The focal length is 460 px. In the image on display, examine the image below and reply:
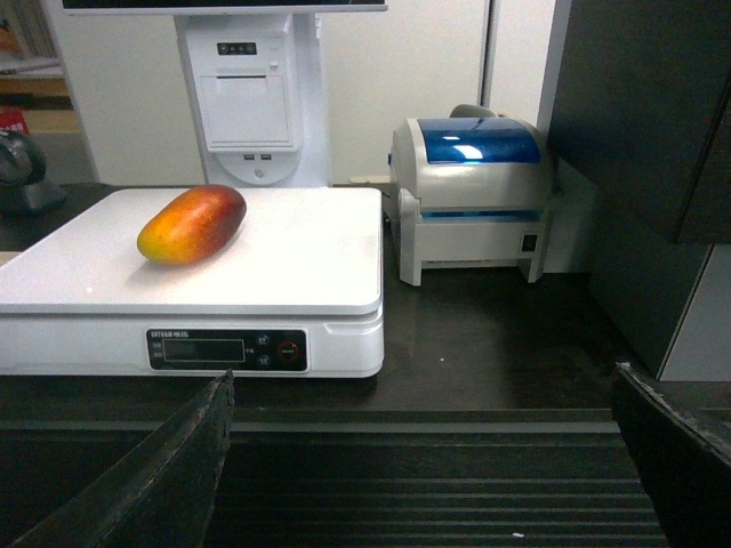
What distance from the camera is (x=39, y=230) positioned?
719 mm

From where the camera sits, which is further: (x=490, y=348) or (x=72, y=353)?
(x=490, y=348)

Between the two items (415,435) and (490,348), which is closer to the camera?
(415,435)

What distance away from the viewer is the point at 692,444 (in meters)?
0.076

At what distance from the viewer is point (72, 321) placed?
1.225ft

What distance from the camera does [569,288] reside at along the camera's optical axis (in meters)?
0.555

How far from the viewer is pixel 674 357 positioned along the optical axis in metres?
0.399

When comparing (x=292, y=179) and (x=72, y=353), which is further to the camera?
(x=292, y=179)

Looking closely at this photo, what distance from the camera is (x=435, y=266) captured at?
565 mm

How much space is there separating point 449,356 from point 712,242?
0.232 m

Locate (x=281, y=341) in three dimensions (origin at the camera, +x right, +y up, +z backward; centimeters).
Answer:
(-7.5, -4.7, -37.2)

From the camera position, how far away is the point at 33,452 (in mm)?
405

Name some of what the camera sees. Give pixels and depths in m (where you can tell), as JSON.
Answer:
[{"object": "white-and-blue rounded machine", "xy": [473, 194], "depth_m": 0.503}, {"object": "dark panel", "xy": [651, 160], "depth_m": 0.315}, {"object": "scale", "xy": [320, 244]}]

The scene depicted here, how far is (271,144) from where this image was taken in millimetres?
619

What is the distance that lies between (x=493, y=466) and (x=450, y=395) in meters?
0.083

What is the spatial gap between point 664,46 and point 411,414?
32.3 centimetres

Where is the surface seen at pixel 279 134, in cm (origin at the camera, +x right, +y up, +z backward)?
(-12.6, 20.0, -61.2)

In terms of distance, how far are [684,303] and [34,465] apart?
574 mm
